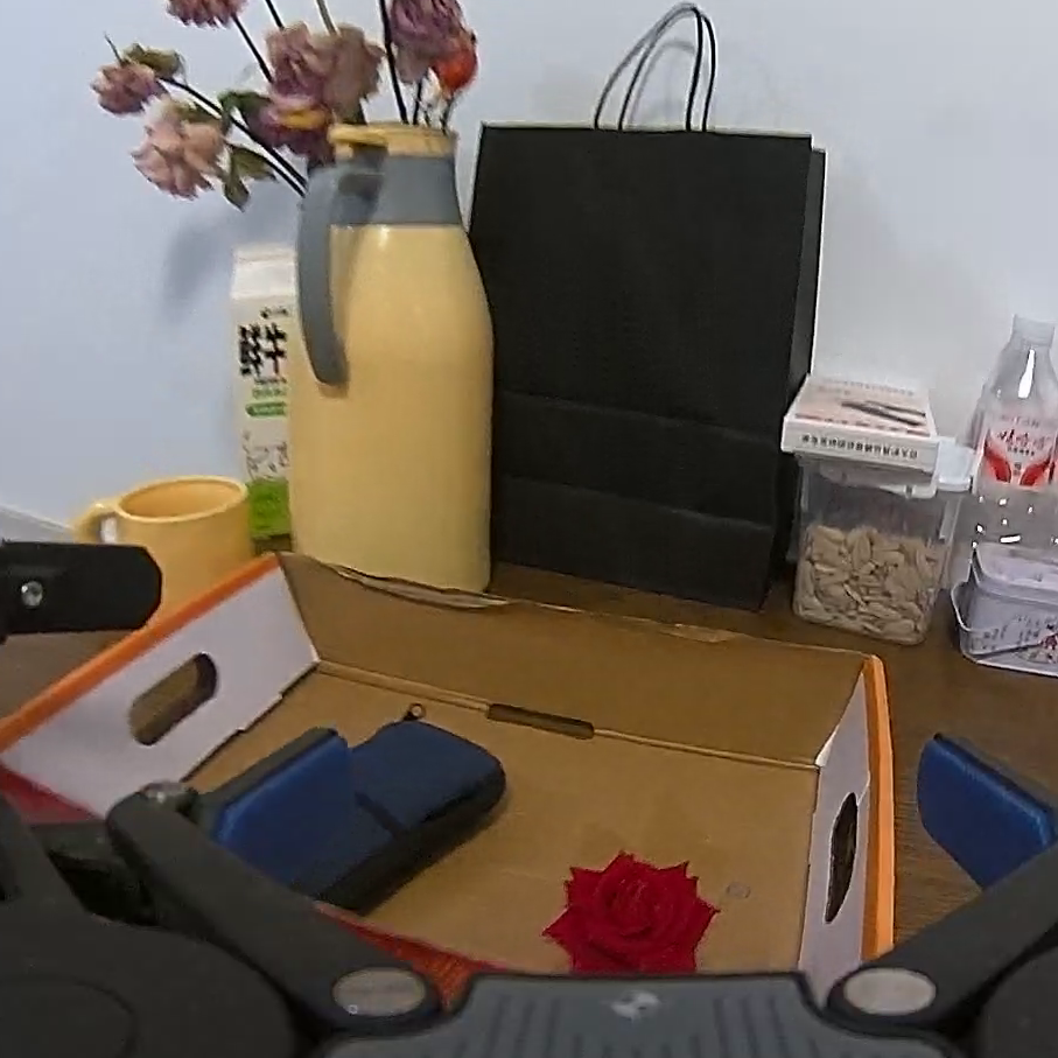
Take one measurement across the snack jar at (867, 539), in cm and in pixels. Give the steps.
Physical size ≈ 10.4 cm
Edge pixels: (797, 535), (951, 544)
Apparent size = √((951 - 797)² + (544 - 535)²) = 154 px
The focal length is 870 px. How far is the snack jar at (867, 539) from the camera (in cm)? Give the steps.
Depth = focal length × physical size / apparent size = 870 × 10.4 / 154 = 58.8 cm
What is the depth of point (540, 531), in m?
0.651
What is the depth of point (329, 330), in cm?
46.0
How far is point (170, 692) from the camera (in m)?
0.375
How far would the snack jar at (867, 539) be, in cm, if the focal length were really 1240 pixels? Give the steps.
Depth = focal length × physical size / apparent size = 1240 × 10.4 / 154 = 83.7 cm
